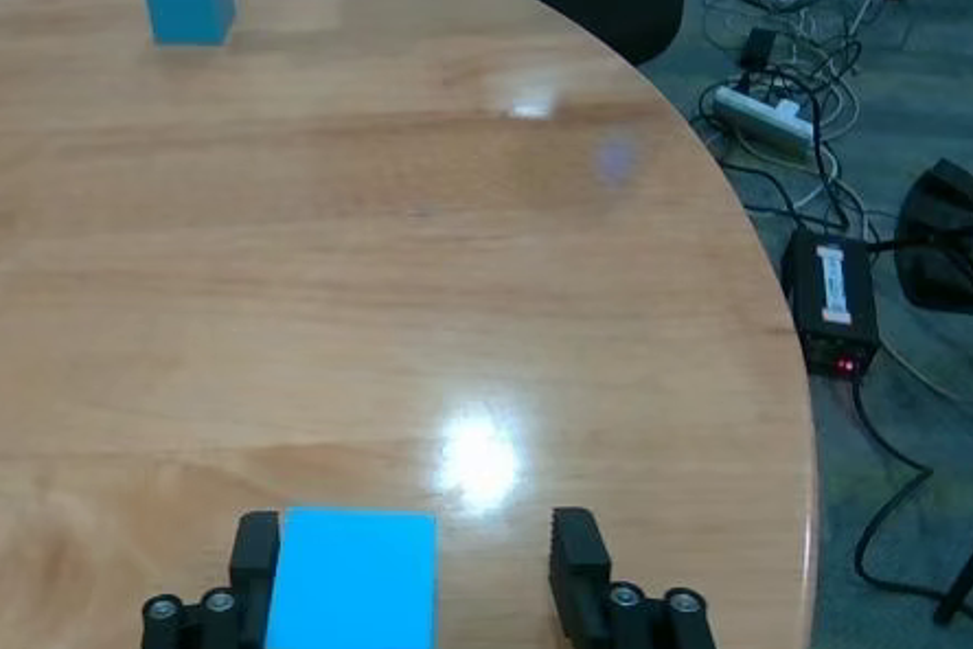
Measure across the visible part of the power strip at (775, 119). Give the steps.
Actual size ≈ 18.3 cm
Opposite edges: (714, 95), (812, 134)
Size in pixels = √((812 - 714)² + (134 - 95)²) = 105 px
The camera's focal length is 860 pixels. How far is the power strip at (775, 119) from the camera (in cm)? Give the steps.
Distance from the camera = focal length × actual size / size in pixels = 860 × 18.3 / 105 = 149.9 cm
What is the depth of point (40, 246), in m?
0.278
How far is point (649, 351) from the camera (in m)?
0.237
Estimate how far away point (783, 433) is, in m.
0.217
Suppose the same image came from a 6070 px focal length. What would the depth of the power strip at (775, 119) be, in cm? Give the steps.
Distance from the camera = focal length × actual size / size in pixels = 6070 × 18.3 / 105 = 1057.9 cm
